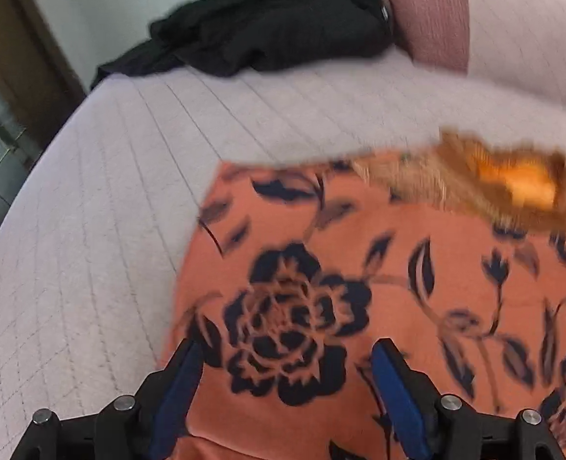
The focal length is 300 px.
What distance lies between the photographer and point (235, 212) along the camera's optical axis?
0.658 feet

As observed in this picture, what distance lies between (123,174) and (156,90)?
0.581 feet

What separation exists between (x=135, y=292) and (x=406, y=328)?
0.164m

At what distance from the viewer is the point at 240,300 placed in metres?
0.165

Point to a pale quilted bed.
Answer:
(89,221)

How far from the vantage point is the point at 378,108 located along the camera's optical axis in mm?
257

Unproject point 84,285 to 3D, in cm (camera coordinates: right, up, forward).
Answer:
(-15.0, -3.7, 18.9)

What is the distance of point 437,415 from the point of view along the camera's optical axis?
63 millimetres

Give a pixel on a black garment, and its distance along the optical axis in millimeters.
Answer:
(266, 36), 296 millimeters

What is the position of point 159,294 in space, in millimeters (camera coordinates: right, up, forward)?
(-77, -39, 172)

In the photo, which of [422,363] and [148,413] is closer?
[148,413]

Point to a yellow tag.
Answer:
(526, 183)

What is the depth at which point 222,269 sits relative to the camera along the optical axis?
177mm

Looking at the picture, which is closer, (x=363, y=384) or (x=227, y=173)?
(x=363, y=384)

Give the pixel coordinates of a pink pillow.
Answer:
(427, 2)

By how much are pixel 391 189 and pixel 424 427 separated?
162 millimetres

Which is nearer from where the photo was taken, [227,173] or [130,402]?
[130,402]

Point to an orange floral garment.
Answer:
[409, 320]

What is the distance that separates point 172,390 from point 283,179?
16.0 centimetres

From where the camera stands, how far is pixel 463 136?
22.3cm

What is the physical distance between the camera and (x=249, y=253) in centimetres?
18.1

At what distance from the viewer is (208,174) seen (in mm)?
236
